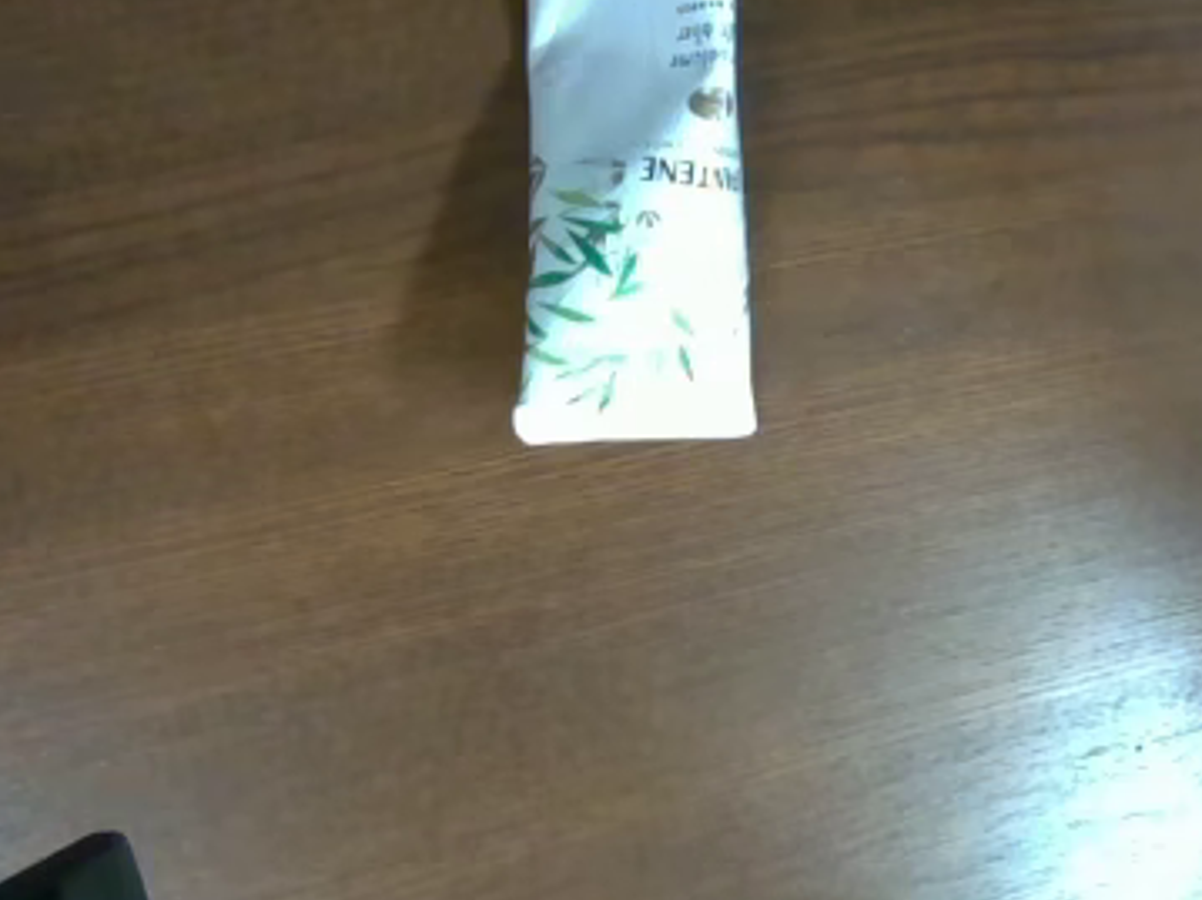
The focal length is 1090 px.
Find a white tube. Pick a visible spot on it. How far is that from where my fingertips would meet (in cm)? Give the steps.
Where the fingertips would meet: pixel (682, 889), depth ≈ 9.5 cm
White tube: pixel (641, 249), depth ≈ 26.3 cm
Ahead = object depth − fingertip depth = 26.3 − 9.5 = 16.8 cm
Right of the fingertips ≈ -1.2 cm
Down from the fingertips ≈ -9.6 cm
Distance = √(ahead² + right² + down²) = √(16.8² + (-1.2)² + (-9.6)²) = 19.4 cm
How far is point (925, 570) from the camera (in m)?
0.332
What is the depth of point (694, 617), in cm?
31.8
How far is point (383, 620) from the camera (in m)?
0.298
